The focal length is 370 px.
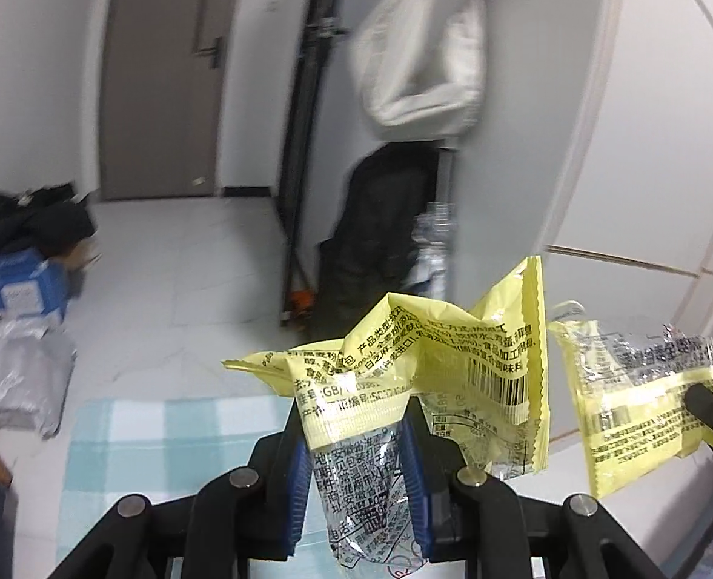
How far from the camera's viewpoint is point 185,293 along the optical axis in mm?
1363

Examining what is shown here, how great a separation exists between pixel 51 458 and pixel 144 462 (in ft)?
2.107

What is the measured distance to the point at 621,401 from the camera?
14.3 centimetres

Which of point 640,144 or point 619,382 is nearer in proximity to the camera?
point 619,382

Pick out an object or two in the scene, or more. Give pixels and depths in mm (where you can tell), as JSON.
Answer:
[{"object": "blue box", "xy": [22, 282]}, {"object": "cluttered floor", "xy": [162, 279], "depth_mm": 1411}, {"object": "pale blue checked bed cover", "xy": [125, 449], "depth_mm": 353}]

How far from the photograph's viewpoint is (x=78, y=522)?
0.253 metres

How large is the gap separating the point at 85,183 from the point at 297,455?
264.1 centimetres

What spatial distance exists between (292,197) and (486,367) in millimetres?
990

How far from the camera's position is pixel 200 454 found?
1.241 feet

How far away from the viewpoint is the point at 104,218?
1.829 meters

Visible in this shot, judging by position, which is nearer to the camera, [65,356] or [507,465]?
[507,465]

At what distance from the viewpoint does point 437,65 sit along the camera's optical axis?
476 mm

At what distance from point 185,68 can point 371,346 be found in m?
2.451

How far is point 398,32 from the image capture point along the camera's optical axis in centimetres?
44.5

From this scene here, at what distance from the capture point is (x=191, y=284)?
1.422m

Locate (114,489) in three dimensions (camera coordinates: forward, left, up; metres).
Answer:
(0.305, 0.269, -0.215)

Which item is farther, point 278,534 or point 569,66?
point 569,66

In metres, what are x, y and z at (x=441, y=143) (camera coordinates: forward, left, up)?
(0.560, -0.137, 0.237)
